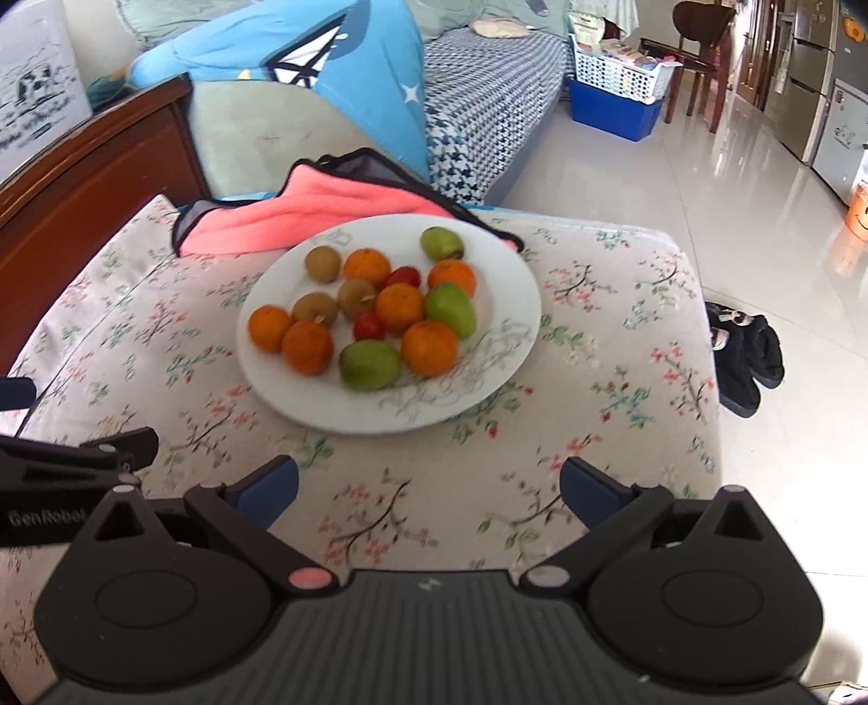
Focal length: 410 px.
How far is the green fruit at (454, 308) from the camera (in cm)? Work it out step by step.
Actual size ≈ 3.3 cm
Edges: (428, 293), (476, 322)
Size in the image = √((476 - 428)² + (322 - 293)²) = 56 px
Depth = focal length × actual size / size in the image = 410 × 3.3 / 56 = 24.2 cm
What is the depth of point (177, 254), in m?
0.353
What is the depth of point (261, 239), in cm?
33.7
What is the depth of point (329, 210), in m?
0.333
